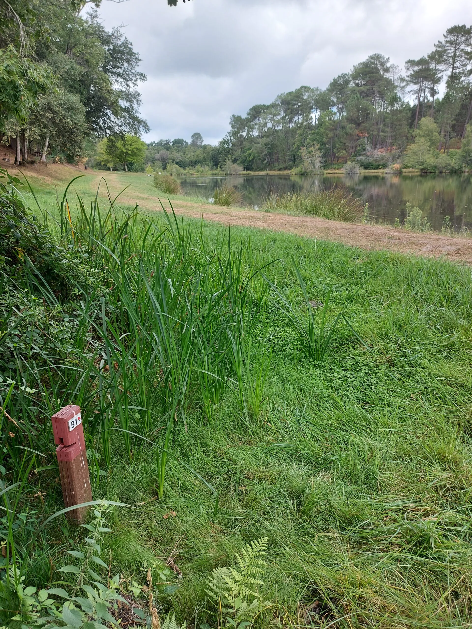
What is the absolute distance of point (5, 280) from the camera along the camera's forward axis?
168 centimetres

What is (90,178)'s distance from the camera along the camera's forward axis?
23.4 meters

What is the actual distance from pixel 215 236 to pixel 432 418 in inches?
163

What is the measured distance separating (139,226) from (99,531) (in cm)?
297

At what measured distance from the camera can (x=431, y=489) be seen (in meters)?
1.43

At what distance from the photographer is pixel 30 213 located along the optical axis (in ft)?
6.82

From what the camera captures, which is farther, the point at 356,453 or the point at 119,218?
the point at 119,218

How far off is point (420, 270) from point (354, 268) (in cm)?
67

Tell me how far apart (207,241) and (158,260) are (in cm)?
196

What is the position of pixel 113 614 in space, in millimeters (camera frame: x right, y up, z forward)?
(-359, -881, 1031)

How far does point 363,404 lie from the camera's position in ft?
6.60

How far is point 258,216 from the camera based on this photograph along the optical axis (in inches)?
341

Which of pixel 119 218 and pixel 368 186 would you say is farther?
pixel 368 186

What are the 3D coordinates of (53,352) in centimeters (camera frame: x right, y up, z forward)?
(-88, -19, 169)

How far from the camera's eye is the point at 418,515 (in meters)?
1.32

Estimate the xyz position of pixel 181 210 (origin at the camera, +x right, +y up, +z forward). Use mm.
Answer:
(-1454, 2786, 9367)

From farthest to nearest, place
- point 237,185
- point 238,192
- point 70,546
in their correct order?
point 237,185, point 238,192, point 70,546

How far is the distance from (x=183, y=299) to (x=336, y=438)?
3.53 ft

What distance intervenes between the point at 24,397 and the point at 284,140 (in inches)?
2928

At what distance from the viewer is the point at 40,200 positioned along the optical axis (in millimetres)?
7996

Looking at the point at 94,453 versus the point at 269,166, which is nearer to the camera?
the point at 94,453

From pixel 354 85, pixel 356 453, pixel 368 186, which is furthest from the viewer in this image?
pixel 354 85

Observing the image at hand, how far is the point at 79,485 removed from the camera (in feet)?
3.80
